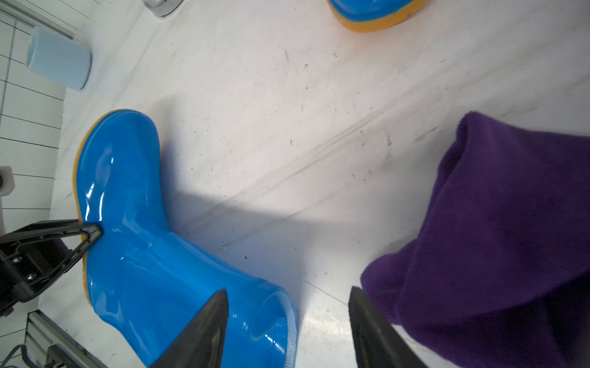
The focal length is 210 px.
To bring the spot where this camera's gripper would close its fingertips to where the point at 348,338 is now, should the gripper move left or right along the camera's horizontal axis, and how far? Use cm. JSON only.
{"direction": "right", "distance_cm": 4.5}

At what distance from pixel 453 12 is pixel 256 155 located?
18.9 centimetres

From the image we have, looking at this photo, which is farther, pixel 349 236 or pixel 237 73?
pixel 237 73

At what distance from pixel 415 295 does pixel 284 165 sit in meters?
0.14

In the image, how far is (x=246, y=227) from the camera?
21.4 centimetres

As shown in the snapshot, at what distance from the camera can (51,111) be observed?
57.4 cm

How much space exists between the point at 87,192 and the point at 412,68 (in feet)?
1.15

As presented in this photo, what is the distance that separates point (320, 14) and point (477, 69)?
0.14 metres

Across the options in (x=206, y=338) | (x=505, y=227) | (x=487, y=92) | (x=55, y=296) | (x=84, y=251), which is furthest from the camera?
(x=55, y=296)

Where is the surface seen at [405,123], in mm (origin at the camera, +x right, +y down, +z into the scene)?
(88, -42, 155)

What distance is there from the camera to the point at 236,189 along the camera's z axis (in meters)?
0.23

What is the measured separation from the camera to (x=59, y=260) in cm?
23.4

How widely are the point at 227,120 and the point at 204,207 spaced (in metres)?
0.10

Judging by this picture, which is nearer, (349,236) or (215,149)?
(349,236)

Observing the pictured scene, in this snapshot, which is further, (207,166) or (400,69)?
(207,166)

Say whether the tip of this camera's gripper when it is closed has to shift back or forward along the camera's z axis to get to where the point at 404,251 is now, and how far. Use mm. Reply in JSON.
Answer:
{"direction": "forward", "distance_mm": 44}

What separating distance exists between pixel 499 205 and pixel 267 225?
163mm

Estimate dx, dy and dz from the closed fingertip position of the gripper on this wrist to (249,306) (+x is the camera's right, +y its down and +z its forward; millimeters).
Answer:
(-26, 24, 40)

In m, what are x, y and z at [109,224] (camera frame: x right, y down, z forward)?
(-0.209, 0.045, 0.241)

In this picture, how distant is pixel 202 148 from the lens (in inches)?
10.27

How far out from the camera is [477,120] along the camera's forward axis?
0.12 meters

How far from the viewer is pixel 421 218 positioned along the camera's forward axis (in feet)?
0.47

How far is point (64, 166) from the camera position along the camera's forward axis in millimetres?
498

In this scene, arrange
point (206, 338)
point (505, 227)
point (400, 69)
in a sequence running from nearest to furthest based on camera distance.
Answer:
point (206, 338)
point (505, 227)
point (400, 69)

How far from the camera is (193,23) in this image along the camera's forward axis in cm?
30.4

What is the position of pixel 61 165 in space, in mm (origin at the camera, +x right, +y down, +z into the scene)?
(-563, -43, 511)

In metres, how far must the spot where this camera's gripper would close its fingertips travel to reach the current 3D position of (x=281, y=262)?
0.10
